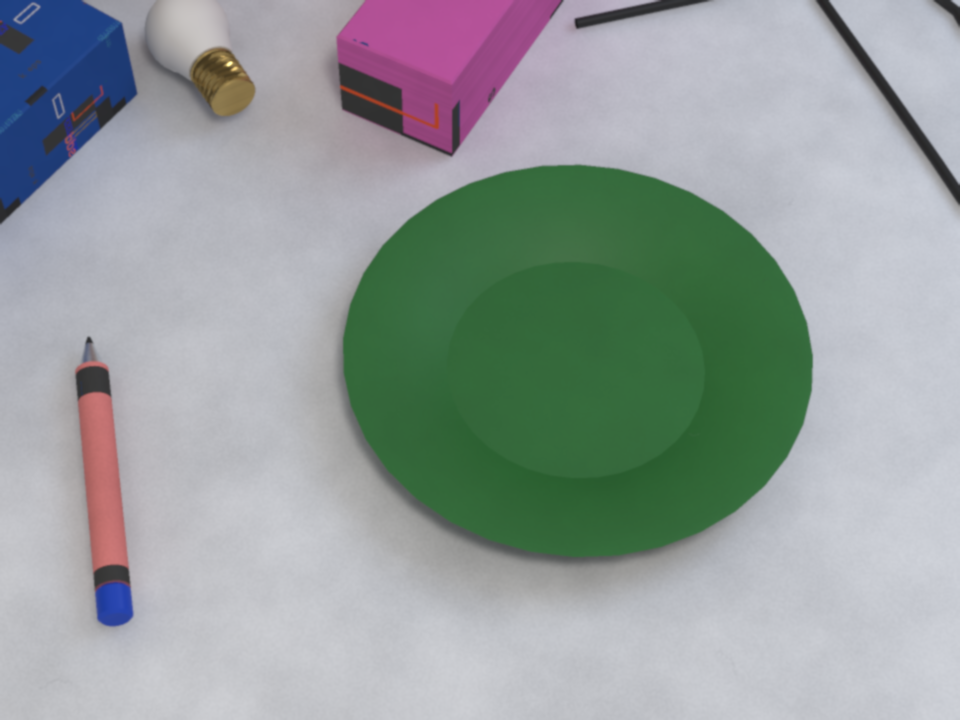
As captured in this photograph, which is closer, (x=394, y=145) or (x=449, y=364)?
(x=449, y=364)

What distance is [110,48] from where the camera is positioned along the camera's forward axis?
0.597 meters

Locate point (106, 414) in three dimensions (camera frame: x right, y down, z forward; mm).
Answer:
(-112, 16, 544)

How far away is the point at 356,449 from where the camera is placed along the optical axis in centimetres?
54.8

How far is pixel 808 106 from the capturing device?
0.626 m

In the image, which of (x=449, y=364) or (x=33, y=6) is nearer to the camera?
(x=449, y=364)

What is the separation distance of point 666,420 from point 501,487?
0.190ft

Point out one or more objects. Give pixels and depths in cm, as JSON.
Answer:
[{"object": "plate", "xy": [577, 360], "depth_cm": 56.2}]

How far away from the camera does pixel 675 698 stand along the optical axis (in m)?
0.505

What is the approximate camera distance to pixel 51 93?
0.581m

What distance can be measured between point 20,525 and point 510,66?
0.230 metres

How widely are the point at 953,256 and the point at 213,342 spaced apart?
241 millimetres

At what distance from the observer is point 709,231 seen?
22.79 inches

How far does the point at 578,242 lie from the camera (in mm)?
583

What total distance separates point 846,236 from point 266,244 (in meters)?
0.190

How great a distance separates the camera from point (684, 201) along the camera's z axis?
584 millimetres

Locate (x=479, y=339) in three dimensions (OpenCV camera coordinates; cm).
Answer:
(0.0, -0.6, 56.6)

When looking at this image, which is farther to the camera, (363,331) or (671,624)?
(363,331)
